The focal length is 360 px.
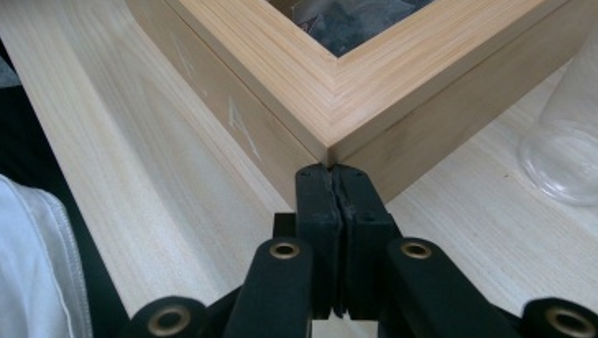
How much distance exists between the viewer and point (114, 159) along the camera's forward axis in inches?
8.05

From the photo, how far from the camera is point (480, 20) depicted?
117mm

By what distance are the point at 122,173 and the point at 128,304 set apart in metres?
0.074

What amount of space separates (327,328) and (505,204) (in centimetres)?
10.5

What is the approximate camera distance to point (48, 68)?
0.812 feet

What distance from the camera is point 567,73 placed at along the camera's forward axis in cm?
14.4

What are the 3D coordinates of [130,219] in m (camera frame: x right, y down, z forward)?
(-0.088, 0.026, 0.185)

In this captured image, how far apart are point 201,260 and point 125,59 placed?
15.9 centimetres

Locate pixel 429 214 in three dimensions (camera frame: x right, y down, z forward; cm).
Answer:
(6.4, 2.2, 17.5)

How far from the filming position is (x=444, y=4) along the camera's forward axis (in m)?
0.121

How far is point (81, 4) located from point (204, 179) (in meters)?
0.206

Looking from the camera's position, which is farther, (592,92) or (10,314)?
(10,314)

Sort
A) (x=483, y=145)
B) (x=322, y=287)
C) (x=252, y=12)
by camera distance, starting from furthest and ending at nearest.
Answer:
(x=483, y=145), (x=252, y=12), (x=322, y=287)

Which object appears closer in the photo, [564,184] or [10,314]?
[564,184]

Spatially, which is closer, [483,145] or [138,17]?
[483,145]

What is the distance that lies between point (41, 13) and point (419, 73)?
0.311 meters

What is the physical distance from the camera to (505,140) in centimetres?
19.3

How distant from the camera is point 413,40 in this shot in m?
0.114

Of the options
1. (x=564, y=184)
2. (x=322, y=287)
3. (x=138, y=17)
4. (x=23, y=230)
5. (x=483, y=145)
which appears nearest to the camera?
(x=322, y=287)

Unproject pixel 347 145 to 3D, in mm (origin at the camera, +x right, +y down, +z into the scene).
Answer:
(12, -6, 88)

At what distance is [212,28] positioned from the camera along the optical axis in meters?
0.123

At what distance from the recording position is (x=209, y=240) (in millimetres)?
176
